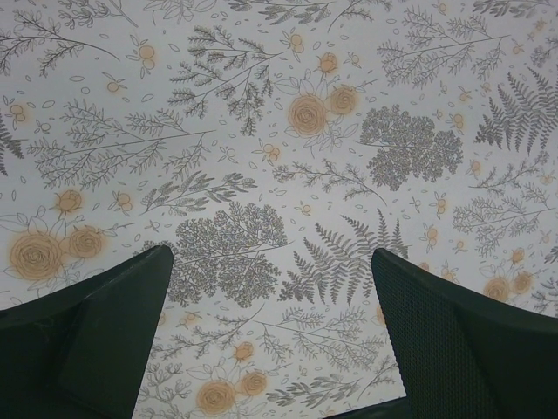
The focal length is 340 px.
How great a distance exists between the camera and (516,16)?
38.3cm

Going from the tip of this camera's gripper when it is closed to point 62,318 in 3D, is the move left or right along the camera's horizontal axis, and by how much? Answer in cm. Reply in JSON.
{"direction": "left", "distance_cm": 4.5}

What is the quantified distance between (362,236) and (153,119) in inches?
9.46

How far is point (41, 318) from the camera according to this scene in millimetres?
72

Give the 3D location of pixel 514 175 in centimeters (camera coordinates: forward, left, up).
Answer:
(40.9, -29.4, 4.4)

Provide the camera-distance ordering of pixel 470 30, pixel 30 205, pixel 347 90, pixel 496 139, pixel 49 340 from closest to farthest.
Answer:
1. pixel 49 340
2. pixel 30 205
3. pixel 347 90
4. pixel 470 30
5. pixel 496 139

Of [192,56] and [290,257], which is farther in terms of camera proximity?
[290,257]

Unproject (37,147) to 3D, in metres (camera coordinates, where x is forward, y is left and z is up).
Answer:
(0.287, 0.199, 0.056)

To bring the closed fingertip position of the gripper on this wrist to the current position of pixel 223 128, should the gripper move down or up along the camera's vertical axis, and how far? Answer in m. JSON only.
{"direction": "up", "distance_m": 0.097}

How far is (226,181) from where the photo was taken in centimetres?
32.8

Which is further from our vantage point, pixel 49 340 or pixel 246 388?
pixel 246 388

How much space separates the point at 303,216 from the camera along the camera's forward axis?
351 mm

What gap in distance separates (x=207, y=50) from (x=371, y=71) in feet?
0.547

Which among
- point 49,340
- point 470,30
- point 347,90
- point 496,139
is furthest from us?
point 496,139

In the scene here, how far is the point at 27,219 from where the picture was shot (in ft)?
0.957

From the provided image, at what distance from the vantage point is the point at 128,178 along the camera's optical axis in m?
0.307

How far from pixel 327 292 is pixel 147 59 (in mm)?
286

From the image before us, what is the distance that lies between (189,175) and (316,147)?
129mm

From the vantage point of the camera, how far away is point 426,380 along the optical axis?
0.096 metres

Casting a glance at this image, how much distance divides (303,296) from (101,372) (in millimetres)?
286

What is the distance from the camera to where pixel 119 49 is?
0.293 metres

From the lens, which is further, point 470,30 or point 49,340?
point 470,30

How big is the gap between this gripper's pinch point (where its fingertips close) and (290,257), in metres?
0.207

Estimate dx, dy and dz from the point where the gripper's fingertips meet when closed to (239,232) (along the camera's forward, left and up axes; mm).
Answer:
(188, 31, -2)

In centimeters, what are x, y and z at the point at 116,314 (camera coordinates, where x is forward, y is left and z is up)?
(10.0, 4.6, -3.0)

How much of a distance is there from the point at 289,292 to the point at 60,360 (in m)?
0.295

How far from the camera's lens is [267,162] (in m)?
0.335
